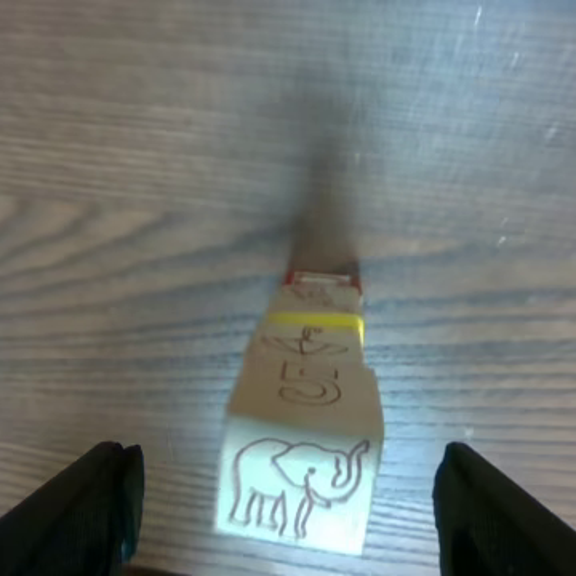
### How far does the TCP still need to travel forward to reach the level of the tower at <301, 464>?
about 0.6 centimetres

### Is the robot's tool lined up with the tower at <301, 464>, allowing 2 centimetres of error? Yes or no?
yes

